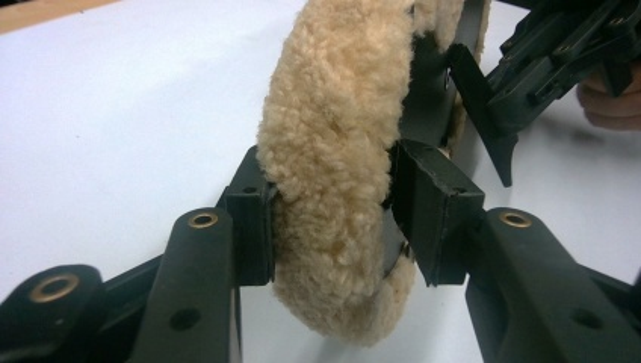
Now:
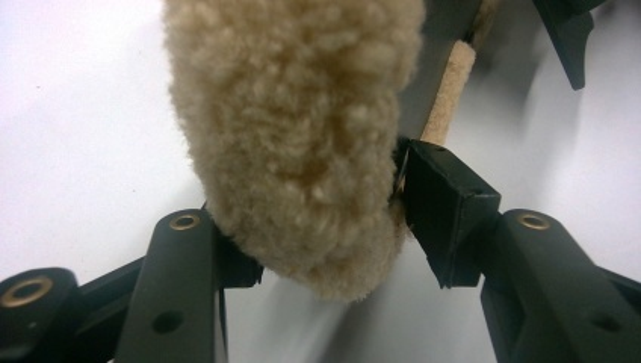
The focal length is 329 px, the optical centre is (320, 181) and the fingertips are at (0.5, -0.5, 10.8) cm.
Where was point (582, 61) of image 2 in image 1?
[510, 167]
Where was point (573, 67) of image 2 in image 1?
[503, 170]
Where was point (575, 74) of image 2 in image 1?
[504, 176]
